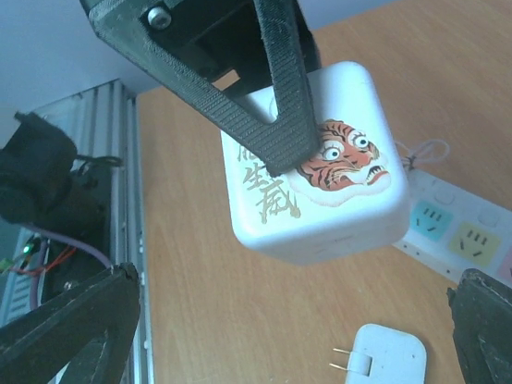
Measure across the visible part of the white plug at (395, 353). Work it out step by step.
True size ~ 6.2 cm
Opposite edges: (346, 353), (426, 353)
Apparent size = 426 - 346 = 80 px
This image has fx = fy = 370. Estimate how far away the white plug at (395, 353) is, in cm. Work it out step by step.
Distance from the camera = focal length * true size / apparent size = 370 * 6.2 / 80 = 28.7 cm
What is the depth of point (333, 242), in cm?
12.0
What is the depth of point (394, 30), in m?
0.600
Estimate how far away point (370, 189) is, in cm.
10.7
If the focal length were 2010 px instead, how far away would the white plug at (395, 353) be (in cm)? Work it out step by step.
Distance from the camera = focal length * true size / apparent size = 2010 * 6.2 / 80 = 155.8 cm
